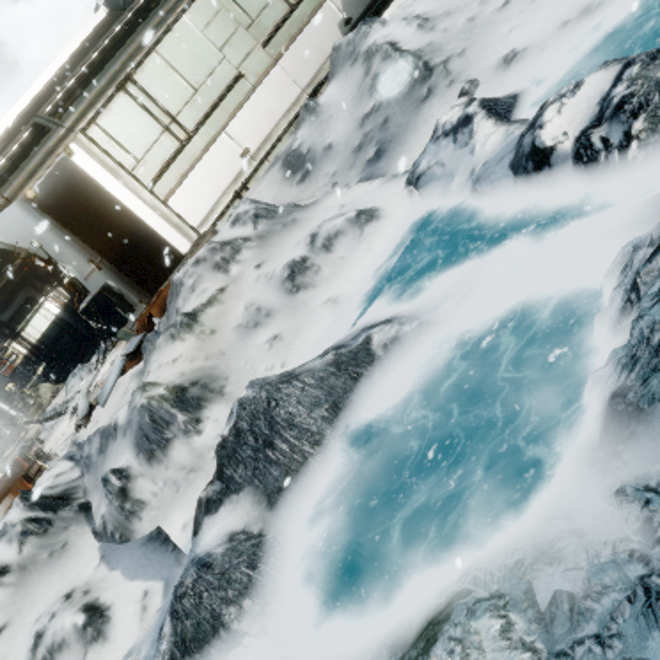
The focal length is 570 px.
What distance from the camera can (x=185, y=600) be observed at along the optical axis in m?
3.53

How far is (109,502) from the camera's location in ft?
17.7

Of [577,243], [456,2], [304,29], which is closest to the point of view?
[577,243]

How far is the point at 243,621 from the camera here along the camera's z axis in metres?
3.30

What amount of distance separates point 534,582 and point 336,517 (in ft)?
5.78

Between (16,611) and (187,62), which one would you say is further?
(187,62)

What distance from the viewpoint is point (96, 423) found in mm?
8049

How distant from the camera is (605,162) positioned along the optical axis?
3.94 metres

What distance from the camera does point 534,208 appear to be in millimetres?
4584

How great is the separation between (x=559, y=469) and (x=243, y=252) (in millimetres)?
5481

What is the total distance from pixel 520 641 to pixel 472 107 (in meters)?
5.12

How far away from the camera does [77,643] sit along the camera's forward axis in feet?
14.1

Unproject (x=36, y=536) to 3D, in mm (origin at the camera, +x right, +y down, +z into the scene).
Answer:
(-3236, 2272, 5673)

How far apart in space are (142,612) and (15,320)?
14854 millimetres

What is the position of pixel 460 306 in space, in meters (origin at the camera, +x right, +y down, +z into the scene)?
(0.89, -0.14, 4.20)

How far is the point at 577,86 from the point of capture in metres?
4.42

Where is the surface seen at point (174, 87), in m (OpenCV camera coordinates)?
(-2.89, -4.34, 10.70)

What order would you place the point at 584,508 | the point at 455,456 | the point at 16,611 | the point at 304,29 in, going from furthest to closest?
the point at 304,29
the point at 16,611
the point at 455,456
the point at 584,508

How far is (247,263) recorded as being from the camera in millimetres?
7291

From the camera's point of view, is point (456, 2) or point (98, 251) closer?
point (456, 2)

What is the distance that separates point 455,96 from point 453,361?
4293 millimetres

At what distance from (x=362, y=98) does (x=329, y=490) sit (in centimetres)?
639

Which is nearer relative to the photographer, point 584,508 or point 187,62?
point 584,508
